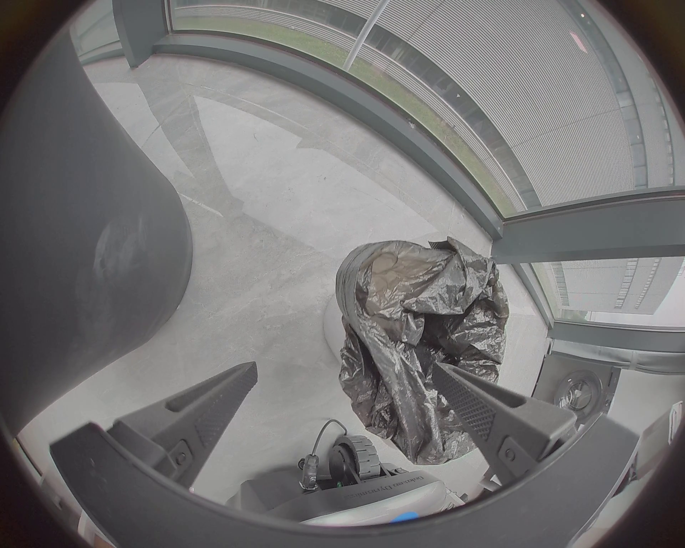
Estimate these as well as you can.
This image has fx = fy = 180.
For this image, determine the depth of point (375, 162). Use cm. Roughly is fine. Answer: 40 centimeters.
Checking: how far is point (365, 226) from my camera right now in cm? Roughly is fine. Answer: 39 centimeters.
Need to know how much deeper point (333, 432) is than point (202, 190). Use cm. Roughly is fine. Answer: 9 centimeters.
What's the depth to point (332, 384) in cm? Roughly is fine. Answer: 37 centimeters.
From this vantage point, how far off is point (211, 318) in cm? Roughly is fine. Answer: 28 centimeters.
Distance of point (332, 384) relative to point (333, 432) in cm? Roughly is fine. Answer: 14 centimeters.
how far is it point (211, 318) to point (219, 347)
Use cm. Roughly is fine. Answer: 6 centimeters.
